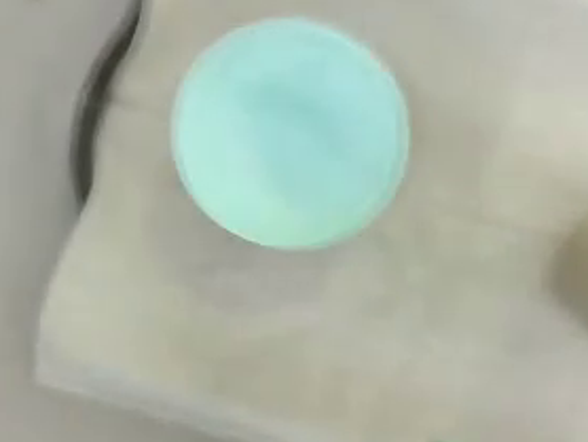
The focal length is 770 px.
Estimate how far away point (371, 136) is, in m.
0.376
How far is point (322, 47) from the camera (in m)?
0.372
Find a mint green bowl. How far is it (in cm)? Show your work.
Location: (288, 132)
Edge pixels: (172, 134), (407, 134)
Span in the image = 407 - 172 = 235 px
Real span ~ 11.6 cm
Depth = focal length * real span / span in the image = 770 * 11.6 / 235 = 38.0 cm
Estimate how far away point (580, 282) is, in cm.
36.0
